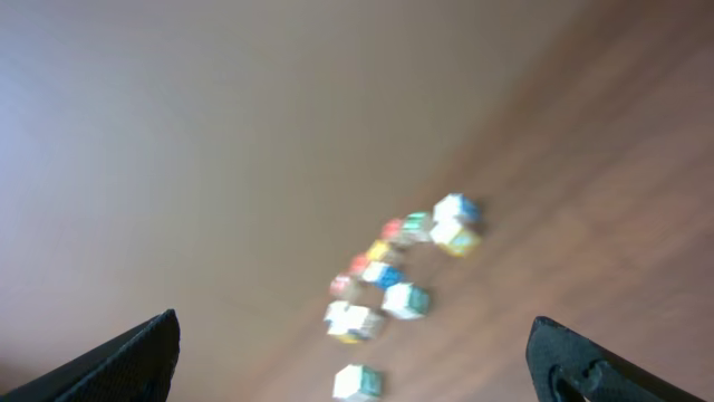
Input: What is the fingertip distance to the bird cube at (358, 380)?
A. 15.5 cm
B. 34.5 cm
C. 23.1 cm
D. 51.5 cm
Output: B
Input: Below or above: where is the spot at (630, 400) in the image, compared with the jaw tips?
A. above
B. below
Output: B
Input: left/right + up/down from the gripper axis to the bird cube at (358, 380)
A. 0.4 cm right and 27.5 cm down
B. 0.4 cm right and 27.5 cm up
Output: A
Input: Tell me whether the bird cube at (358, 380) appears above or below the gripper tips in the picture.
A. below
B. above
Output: A
